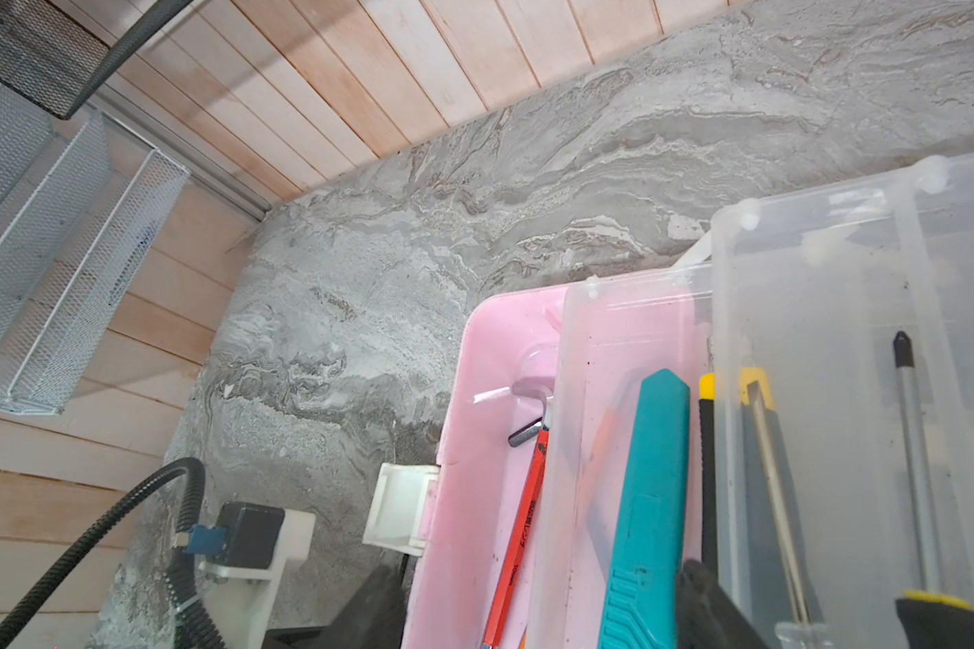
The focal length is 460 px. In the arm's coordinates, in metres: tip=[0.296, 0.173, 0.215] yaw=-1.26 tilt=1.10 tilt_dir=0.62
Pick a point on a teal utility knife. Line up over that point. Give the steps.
Teal utility knife: pixel (644, 565)
Going straight down, the gripper lands at: (721, 609)
Error right in the image ≈ -0.010 m
Error up in the image ≈ 0.014 m
Image right, in the arm's axes = (cos(yaw), sin(yaw)) = (cos(-1.26), sin(-1.26)) = (0.306, -0.952)
Image up, in the arm's axes = (-sin(yaw), cos(yaw)) = (0.952, 0.306)
Move = error right · image right + error up · image up = -0.010 · (0.306, -0.952) + 0.014 · (0.952, 0.306) = (0.010, 0.014) m
Goal = tip + move = (0.296, 0.173) + (0.010, 0.014) = (0.306, 0.187) m
Length of the move = √(0.010² + 0.014²) = 0.017 m
Lined up to begin with (within 0.02 m)? 0.017 < 0.02, so yes
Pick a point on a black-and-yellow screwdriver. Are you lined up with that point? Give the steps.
Black-and-yellow screwdriver: pixel (915, 493)
Going straight down, the gripper lands at: (721, 609)
Error right in the image ≈ 0.082 m
Error up in the image ≈ 0.024 m
Image right, in the arm's axes = (cos(yaw), sin(yaw)) = (cos(-1.26), sin(-1.26)) = (0.306, -0.952)
Image up, in the arm's axes = (-sin(yaw), cos(yaw)) = (0.952, 0.306)
Move = error right · image right + error up · image up = 0.082 · (0.306, -0.952) + 0.024 · (0.952, 0.306) = (0.048, -0.071) m
Goal = tip + move = (0.296, 0.173) + (0.048, -0.071) = (0.344, 0.102) m
Length of the move = √(0.048² + (-0.071)²) = 0.086 m
Lined up (within 0.02 m)? 0.086 ≥ 0.02, so no
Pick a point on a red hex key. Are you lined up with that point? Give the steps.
Red hex key: pixel (515, 535)
Going straight down, the gripper lands at: (721, 609)
Error right in the image ≈ -0.117 m
Error up in the image ≈ 0.042 m
Image right, in the arm's axes = (cos(yaw), sin(yaw)) = (cos(-1.26), sin(-1.26)) = (0.306, -0.952)
Image up, in the arm's axes = (-sin(yaw), cos(yaw)) = (0.952, 0.306)
Move = error right · image right + error up · image up = -0.117 · (0.306, -0.952) + 0.042 · (0.952, 0.306) = (0.004, 0.124) m
Goal = tip + move = (0.296, 0.173) + (0.004, 0.124) = (0.300, 0.297) m
Length of the move = √(0.004² + 0.124²) = 0.124 m
Lined up (within 0.02 m)? 0.124 ≥ 0.02, so no
